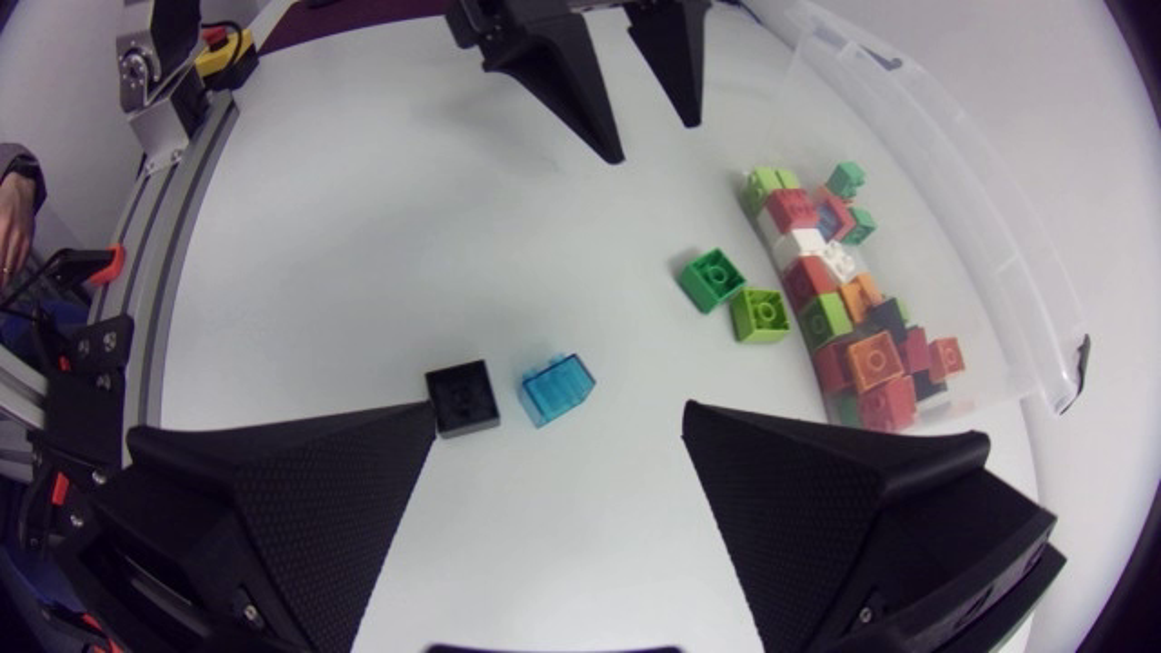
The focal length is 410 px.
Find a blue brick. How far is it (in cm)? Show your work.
Position in the image: (557, 389)
Edges: (524, 407), (586, 368)
Span in pixels = √((586 − 524)² + (407 − 368)²) = 73 px
Real span ≈ 3.6 cm
Depth = focal length × real span / span in pixels = 410 × 3.6 / 73 = 20.2 cm
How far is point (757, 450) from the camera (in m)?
0.07
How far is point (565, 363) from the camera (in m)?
0.20
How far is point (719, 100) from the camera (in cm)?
41.3
